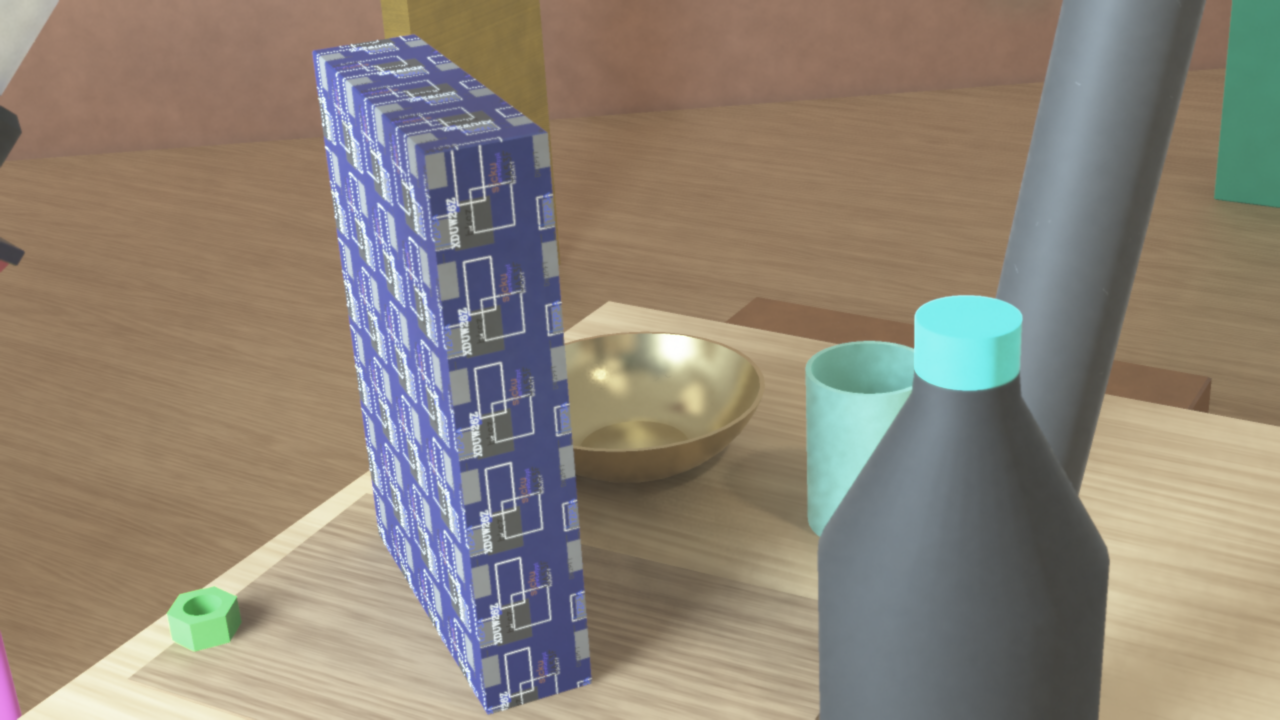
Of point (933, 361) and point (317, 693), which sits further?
point (317, 693)

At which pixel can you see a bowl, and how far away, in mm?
[655, 403], 1131 mm

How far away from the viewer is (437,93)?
807mm

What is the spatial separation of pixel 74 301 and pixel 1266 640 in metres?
2.978

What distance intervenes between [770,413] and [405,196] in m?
0.416

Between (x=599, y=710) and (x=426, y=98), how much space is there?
1.003 ft

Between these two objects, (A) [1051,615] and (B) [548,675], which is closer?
(A) [1051,615]

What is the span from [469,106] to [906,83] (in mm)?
3755

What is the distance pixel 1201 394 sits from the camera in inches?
90.68

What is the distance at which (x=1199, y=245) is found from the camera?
3.414 metres

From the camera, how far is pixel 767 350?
1.215 m

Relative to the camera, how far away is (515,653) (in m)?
0.844

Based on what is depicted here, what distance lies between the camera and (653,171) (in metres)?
3.985

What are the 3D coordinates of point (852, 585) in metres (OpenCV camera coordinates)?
(0.063, 0.066, 0.513)

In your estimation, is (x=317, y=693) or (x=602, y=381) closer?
(x=317, y=693)

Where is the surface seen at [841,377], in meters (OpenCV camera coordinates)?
(0.115, 0.010, 0.998)

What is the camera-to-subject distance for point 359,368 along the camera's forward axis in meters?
0.957

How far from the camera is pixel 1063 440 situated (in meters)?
0.708
